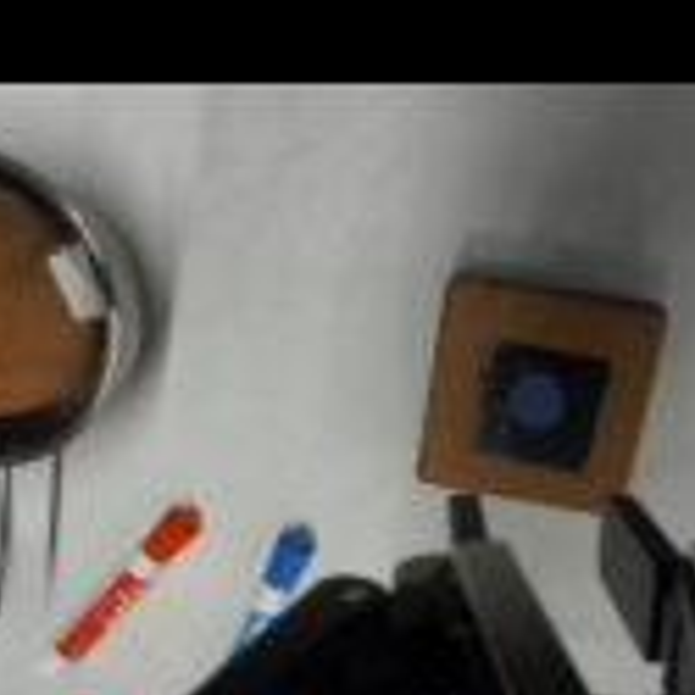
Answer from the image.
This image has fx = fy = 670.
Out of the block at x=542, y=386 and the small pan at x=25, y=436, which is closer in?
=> the block
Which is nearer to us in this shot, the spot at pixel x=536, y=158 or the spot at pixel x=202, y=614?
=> the spot at pixel x=536, y=158
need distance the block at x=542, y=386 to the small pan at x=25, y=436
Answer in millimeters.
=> around 223 mm
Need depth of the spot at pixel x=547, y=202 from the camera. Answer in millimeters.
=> around 291 mm
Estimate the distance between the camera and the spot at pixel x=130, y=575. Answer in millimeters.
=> around 335 mm
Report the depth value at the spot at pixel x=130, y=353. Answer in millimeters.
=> around 307 mm
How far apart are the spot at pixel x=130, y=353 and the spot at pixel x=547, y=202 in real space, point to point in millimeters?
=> around 192 mm
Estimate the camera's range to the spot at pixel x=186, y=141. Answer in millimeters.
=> around 321 mm
